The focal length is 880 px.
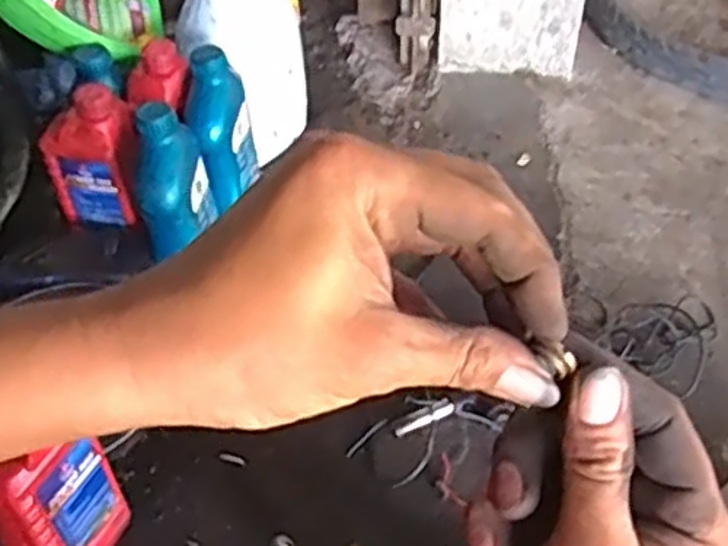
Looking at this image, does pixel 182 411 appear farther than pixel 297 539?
No

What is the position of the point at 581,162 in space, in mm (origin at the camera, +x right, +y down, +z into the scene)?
(313, -158, 1235)

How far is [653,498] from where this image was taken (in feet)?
0.983

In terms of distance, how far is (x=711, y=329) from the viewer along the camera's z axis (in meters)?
1.033

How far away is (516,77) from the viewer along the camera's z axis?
137.6 centimetres

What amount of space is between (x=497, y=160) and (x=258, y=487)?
0.582 meters

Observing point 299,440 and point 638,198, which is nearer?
point 299,440

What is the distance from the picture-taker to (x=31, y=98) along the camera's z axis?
1.260 meters

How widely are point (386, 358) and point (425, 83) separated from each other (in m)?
1.165

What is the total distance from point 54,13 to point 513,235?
931mm

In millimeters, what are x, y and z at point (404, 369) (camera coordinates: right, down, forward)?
(13, 30, 274)

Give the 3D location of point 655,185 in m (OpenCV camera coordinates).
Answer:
(0.415, -0.124, 1.219)

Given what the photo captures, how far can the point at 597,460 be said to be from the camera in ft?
0.943

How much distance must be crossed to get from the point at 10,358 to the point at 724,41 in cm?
149.1

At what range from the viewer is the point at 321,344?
0.872 feet

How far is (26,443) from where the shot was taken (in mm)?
273

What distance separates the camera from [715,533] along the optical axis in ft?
0.958

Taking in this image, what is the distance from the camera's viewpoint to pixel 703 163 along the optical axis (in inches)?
49.53

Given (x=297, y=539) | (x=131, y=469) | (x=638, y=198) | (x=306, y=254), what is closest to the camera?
(x=306, y=254)

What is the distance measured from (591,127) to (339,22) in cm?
48.7

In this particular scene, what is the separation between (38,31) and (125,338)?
921 mm

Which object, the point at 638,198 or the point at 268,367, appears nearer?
the point at 268,367

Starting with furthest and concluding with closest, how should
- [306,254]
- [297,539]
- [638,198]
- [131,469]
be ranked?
[638,198], [131,469], [297,539], [306,254]
